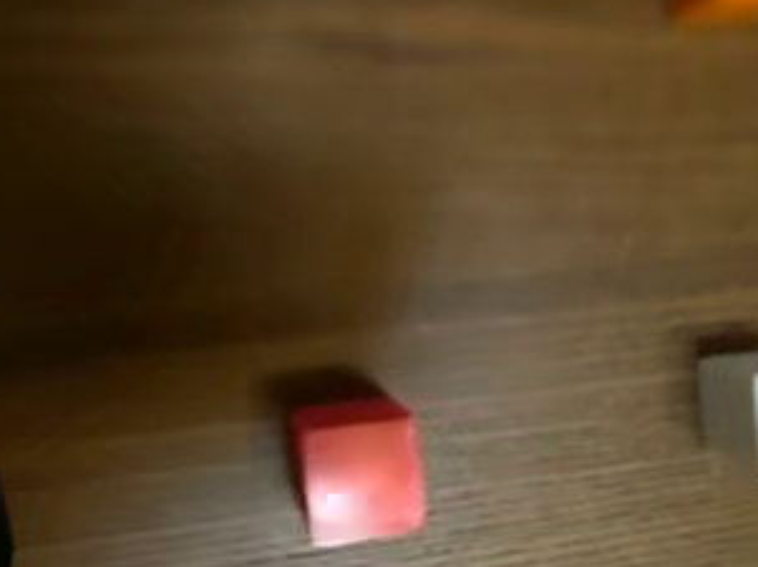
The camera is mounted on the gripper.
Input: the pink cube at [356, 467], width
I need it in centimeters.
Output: 2.8
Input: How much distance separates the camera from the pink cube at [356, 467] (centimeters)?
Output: 18.2
